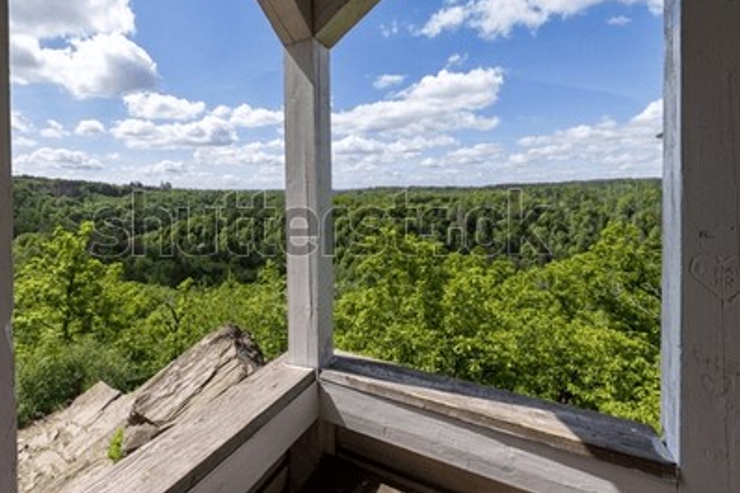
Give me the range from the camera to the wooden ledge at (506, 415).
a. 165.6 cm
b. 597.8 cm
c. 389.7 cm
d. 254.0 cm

a

